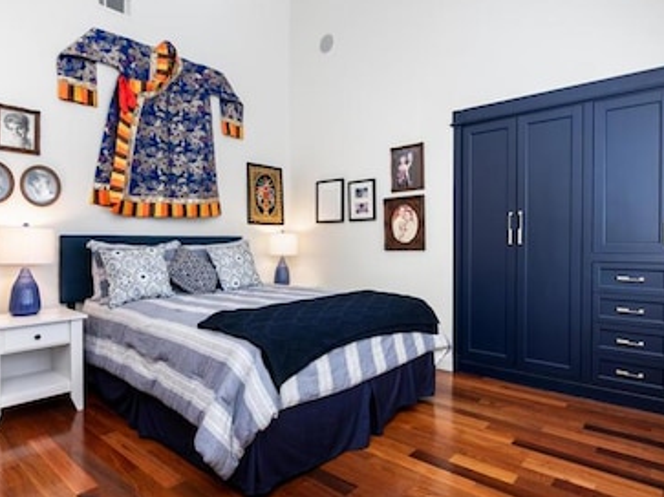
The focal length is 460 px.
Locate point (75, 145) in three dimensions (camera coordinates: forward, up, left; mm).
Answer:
(3468, 785, 1943)

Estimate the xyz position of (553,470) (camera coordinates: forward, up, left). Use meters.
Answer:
(2.18, -1.05, -1.04)

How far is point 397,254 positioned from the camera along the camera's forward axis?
4.20 metres

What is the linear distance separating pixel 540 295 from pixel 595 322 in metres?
0.39

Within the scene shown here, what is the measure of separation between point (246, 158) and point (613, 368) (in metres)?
3.65

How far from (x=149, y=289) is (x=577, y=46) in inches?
136

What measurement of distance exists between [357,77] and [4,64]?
2844mm

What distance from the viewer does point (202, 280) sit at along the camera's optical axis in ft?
11.8

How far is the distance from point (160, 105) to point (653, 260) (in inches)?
153

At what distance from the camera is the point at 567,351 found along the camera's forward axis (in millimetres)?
3241

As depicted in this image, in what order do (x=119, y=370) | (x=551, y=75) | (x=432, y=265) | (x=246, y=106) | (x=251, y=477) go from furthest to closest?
(x=246, y=106) → (x=432, y=265) → (x=551, y=75) → (x=119, y=370) → (x=251, y=477)

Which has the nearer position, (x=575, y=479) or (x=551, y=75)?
(x=575, y=479)

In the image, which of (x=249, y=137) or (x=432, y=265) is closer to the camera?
(x=432, y=265)

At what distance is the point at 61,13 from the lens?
3.34m

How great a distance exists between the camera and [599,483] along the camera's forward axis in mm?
2063

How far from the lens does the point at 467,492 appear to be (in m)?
1.98

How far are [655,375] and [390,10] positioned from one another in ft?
11.7

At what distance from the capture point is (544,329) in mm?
3353

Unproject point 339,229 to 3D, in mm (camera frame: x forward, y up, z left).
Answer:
(4656, 197, -72)

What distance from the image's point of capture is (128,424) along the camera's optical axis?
8.93ft

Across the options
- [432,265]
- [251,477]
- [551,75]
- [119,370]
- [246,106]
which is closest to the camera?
[251,477]

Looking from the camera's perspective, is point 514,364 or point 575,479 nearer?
point 575,479

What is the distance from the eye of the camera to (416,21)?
4.03 meters
